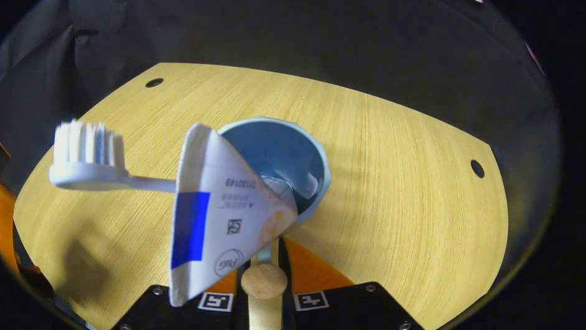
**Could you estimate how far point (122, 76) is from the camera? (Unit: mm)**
About 408 millimetres

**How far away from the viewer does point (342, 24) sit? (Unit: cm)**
About 27.8 centimetres

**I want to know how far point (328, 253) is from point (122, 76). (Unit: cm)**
About 75.9 centimetres

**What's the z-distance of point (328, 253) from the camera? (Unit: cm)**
About 18.1 centimetres

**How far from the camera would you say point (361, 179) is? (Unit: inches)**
About 9.5 inches

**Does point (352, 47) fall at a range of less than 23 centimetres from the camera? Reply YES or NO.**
NO

